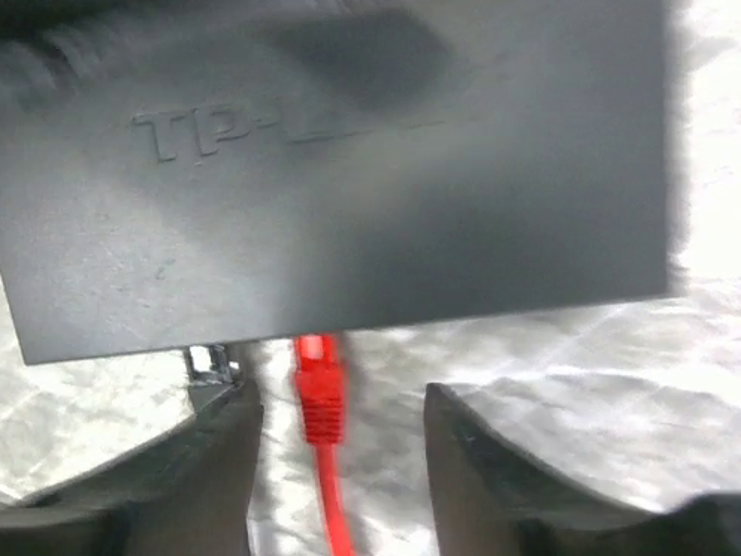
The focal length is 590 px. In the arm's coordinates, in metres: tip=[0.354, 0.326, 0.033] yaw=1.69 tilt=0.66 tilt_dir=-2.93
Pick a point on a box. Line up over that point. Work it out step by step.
Box: pixel (320, 148)
Going straight down, the gripper lands at: (341, 392)
Error right in the image ~ -0.003 m
Error up in the image ~ 0.060 m
Image right, in the arm's axes = (cos(yaw), sin(yaw)) = (cos(1.69), sin(1.69)) = (-0.119, 0.993)
Image up, in the arm's axes = (-sin(yaw), cos(yaw)) = (-0.993, -0.119)
Move = error right * image right + error up * image up = -0.003 * (-0.119, 0.993) + 0.060 * (-0.993, -0.119) = (-0.059, -0.010) m
Goal = tip + move = (0.354, 0.326) + (-0.059, -0.010) = (0.295, 0.316) m
Distance to move = sqrt((-0.059)**2 + (-0.010)**2) = 0.060 m
Already lined up (within 0.02 m)? 0.060 >= 0.02, so no
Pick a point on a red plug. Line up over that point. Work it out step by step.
Red plug: pixel (320, 393)
Going straight down, the gripper lands at: (341, 392)
Error right in the image ~ -0.005 m
Error up in the image ~ 0.000 m
Image right, in the arm's axes = (cos(yaw), sin(yaw)) = (cos(1.69), sin(1.69)) = (-0.119, 0.993)
Image up, in the arm's axes = (-sin(yaw), cos(yaw)) = (-0.993, -0.119)
Move = error right * image right + error up * image up = -0.005 * (-0.119, 0.993) + 0.000 * (-0.993, -0.119) = (0.001, -0.005) m
Goal = tip + move = (0.354, 0.326) + (0.001, -0.005) = (0.355, 0.321) m
Distance to move = sqrt(0.001**2 + (-0.005)**2) = 0.005 m
Already lined up (within 0.02 m)? 0.005 < 0.02, so yes
